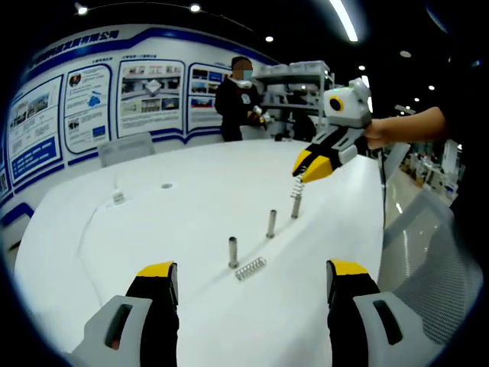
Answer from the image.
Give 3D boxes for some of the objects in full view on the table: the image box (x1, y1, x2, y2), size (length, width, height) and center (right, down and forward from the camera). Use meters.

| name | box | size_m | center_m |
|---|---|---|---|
| metal cylindrical pin | [228, 237, 239, 269] | [0.013, 0.012, 0.057] | [-0.016, 0.103, 0.221] |

